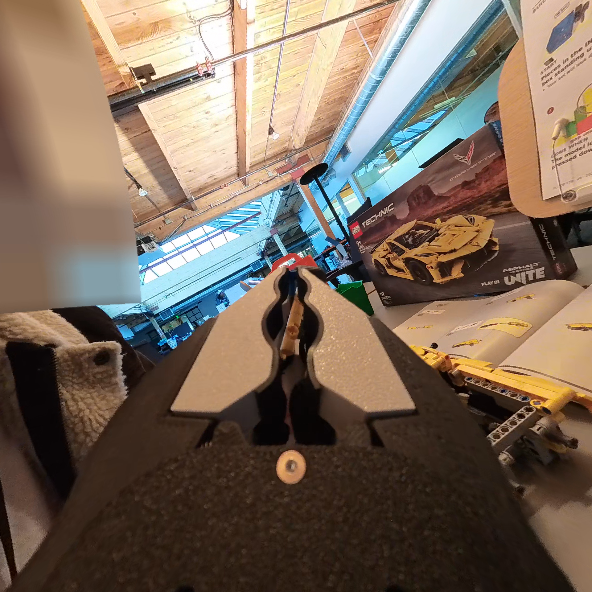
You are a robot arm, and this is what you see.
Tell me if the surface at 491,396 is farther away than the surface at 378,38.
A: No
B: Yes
A
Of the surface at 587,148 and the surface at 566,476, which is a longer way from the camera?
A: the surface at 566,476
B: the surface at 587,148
B
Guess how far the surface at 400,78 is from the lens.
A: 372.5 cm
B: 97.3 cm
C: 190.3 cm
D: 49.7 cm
A
